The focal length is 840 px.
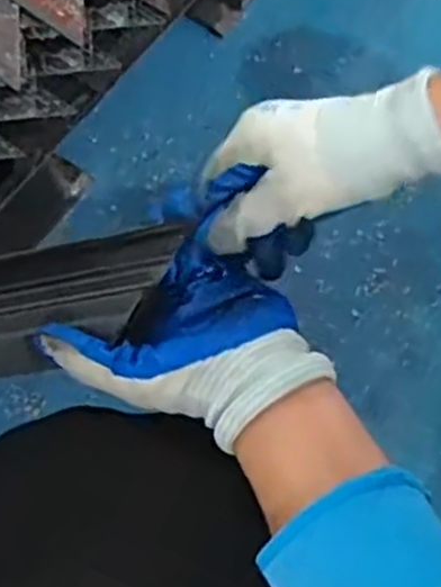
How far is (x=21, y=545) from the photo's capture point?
42.6cm

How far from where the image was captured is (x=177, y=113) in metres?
0.901

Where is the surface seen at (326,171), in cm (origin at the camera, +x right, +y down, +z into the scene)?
(5.4, -6.1, 41.6)

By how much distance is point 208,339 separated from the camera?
422mm

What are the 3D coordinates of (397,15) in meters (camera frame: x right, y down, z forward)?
(0.202, -0.318, 0.924)

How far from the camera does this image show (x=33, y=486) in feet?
1.435

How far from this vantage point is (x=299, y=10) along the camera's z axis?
920mm

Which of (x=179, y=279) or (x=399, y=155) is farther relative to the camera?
(x=179, y=279)

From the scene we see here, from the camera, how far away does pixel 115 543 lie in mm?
440

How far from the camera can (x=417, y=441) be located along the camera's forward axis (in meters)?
0.788

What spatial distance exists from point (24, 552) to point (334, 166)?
9.54 inches

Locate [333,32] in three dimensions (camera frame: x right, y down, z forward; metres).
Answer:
(0.128, -0.295, 0.919)

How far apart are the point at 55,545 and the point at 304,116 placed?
248 mm

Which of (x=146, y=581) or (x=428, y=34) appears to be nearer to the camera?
(x=146, y=581)

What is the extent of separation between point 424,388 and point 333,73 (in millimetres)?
361

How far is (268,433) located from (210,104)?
1.878ft

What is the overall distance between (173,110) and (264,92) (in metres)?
0.102

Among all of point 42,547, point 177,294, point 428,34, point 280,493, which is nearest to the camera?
point 280,493

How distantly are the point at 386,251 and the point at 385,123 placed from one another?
0.448 meters

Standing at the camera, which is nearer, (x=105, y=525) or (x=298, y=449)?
(x=298, y=449)

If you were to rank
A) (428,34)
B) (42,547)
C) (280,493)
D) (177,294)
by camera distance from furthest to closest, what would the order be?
(428,34) > (177,294) > (42,547) > (280,493)

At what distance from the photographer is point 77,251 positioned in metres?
0.490

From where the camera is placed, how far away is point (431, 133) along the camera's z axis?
387 millimetres
